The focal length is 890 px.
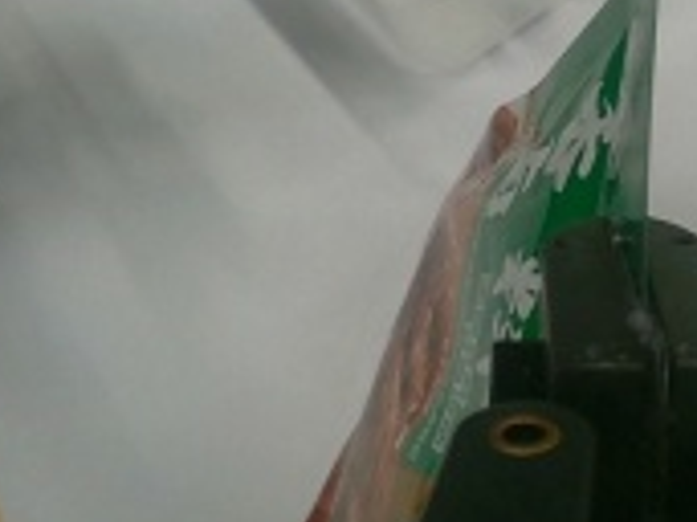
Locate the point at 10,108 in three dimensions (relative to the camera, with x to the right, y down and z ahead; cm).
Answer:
(-14.5, -6.8, 42.9)

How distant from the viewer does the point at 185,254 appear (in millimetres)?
357

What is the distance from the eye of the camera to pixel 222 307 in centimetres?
33.9

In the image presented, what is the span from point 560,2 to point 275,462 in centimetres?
21.0

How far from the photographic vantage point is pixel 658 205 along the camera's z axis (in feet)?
0.968

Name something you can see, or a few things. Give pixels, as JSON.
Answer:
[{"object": "pouch", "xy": [576, 136]}]

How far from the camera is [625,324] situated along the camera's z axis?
0.084 meters

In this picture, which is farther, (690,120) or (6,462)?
(6,462)

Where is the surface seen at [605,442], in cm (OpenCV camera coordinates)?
(2.3, 1.6, 7.7)

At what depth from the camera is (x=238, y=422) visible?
0.314 metres

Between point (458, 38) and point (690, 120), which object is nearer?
point (690, 120)

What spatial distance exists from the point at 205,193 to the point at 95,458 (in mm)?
107

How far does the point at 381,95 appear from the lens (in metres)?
0.363

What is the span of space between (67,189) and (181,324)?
9.2 cm

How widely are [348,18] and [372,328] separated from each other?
5.94 inches

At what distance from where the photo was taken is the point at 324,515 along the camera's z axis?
0.278 metres

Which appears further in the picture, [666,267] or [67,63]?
[67,63]

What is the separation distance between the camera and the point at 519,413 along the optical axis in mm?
74
